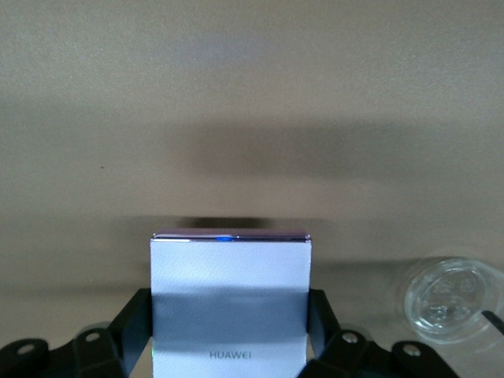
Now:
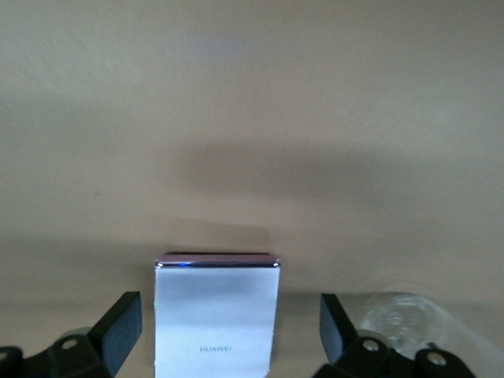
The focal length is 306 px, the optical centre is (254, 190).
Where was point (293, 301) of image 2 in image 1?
[327, 273]
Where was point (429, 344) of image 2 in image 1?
[485, 312]
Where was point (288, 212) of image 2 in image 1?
[315, 175]
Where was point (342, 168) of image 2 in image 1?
[373, 119]
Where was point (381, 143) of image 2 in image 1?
[417, 86]
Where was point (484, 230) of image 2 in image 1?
out of view
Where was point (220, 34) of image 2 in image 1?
out of view
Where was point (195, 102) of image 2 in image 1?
[200, 59]
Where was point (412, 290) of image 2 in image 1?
[462, 253]
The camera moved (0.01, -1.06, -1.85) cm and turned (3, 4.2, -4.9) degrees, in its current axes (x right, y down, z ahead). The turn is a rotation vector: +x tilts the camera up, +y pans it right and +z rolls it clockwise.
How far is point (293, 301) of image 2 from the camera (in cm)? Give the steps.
In image 1: (327, 273)
Lens distortion: small
Without the rotation = (327, 273) rotated by (-3, -4.2, 4.9) degrees = (297, 294)
Parallax in y = 294 - 301 = -7 px, too small to triangulate
Estimated depth ~ 20.8 cm
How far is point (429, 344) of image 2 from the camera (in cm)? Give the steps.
In image 1: (485, 312)
Lens distortion: small
Without the rotation = (485, 312) rotated by (-3, -4.2, 4.9) degrees = (445, 342)
Parallax in x = 445 - 429 = 16 px
Pixels from centre = 445 - 254 = 191 px
Depth = (focal length * move right - pixels from centre * move ahead) / parallax = (306 * 0.01 - 191 * (-1.85)) / 16 = (3.06 - (-353.35)) / 16 = 356.41 / 16 = 22.3 cm
